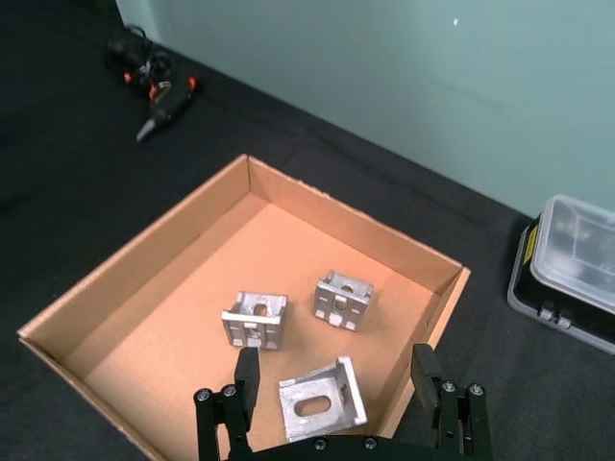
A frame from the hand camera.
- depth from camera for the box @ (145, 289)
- Depth: 277 mm.
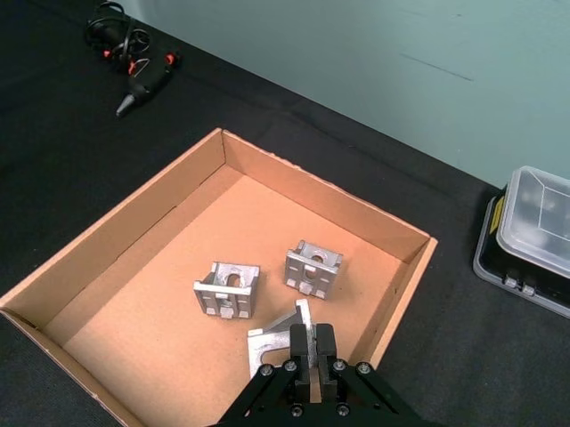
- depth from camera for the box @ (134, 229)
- Depth: 269 mm.
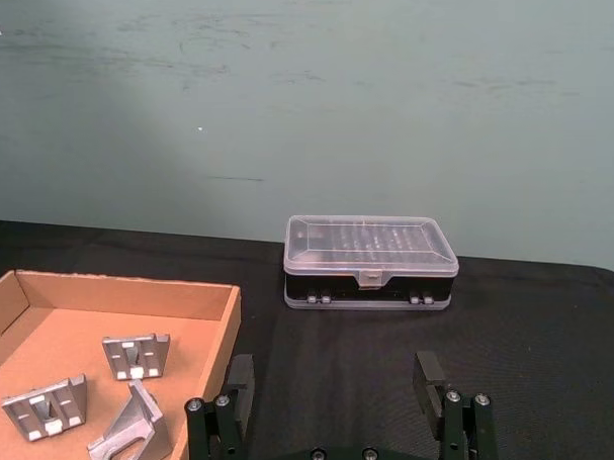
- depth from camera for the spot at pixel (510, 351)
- Depth: 334 mm.
